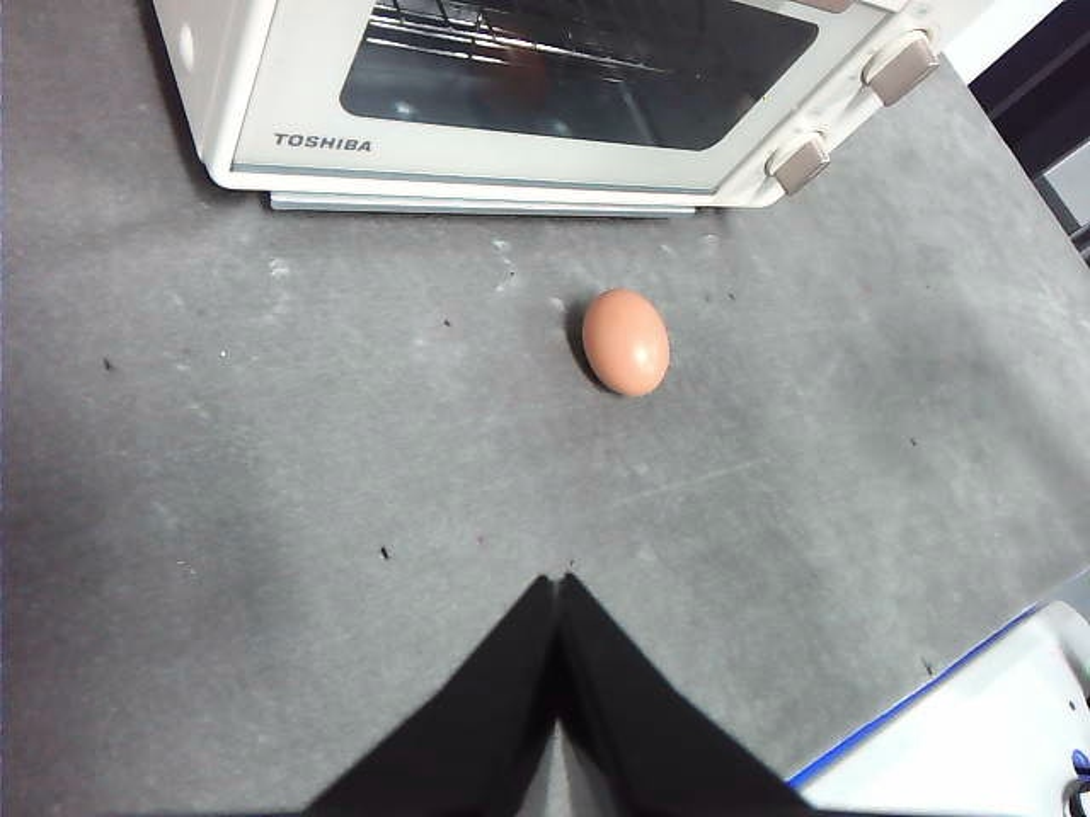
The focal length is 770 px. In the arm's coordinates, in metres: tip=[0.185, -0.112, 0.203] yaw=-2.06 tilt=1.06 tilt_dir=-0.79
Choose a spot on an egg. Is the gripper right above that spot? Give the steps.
Egg: at (625, 341)
Going straight down, the gripper lands at: (305, 792)
Gap right in the image ≈ 0.115 m
Gap up in the image ≈ 0.211 m
Image right, in the arm's axes = (cos(yaw), sin(yaw)) = (cos(-2.06), sin(-2.06)) = (-0.470, -0.883)
Image up, in the arm's axes = (-sin(yaw), cos(yaw)) = (0.883, -0.470)
Move = gap right × image right + gap up × image up = 0.115 × (-0.470, -0.883) + 0.211 × (0.883, -0.470) = (0.132, -0.201) m
New position = tip + move = (0.185, -0.112) + (0.132, -0.201) = (0.317, -0.313) m
Length of the move = √(0.132² + (-0.201)²) = 0.240 m
Lined up (within 0.02 m)? 0.240 ≥ 0.02, so no
